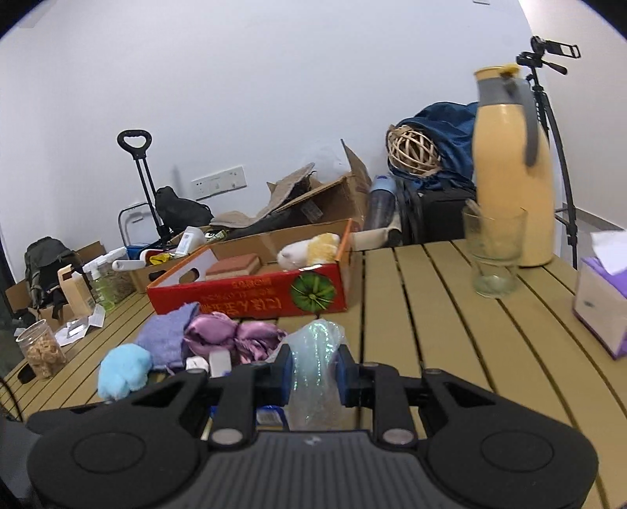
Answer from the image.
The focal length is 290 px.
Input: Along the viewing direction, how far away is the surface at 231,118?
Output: 101.0 centimetres
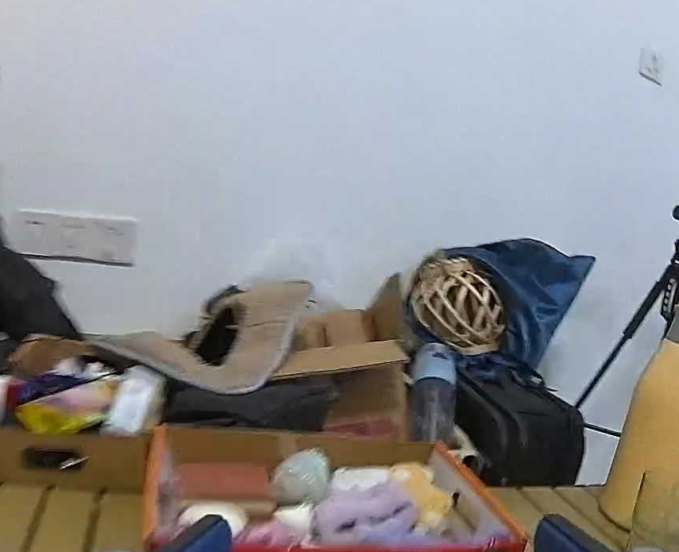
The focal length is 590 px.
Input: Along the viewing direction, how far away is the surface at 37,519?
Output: 49.0 centimetres
